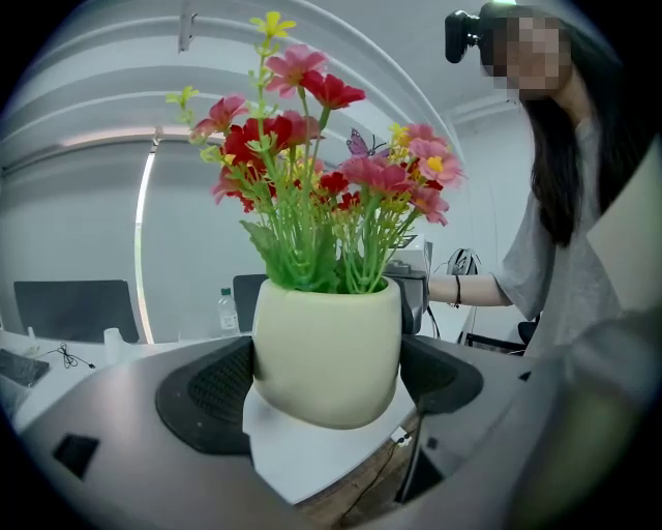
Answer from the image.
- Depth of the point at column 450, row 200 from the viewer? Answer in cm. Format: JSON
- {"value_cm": 150.4}
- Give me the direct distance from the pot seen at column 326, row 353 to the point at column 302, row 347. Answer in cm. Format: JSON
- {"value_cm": 1.0}
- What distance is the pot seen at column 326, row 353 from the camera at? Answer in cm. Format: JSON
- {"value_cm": 5.9}
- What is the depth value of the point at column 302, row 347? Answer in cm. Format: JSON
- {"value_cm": 6.0}
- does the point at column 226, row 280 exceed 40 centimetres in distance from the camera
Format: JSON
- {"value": true}
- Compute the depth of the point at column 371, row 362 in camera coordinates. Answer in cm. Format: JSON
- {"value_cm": 6.3}
